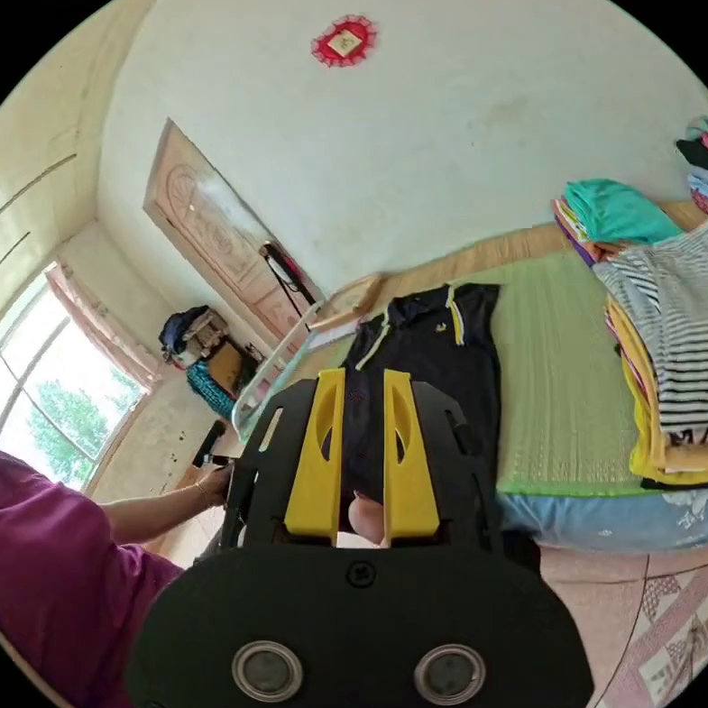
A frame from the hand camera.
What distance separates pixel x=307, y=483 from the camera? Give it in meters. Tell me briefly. 0.07 meters or so.
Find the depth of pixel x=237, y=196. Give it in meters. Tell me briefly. About 1.30 meters from the camera.
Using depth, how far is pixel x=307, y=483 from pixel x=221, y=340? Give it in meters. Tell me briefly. roughly 2.64 meters
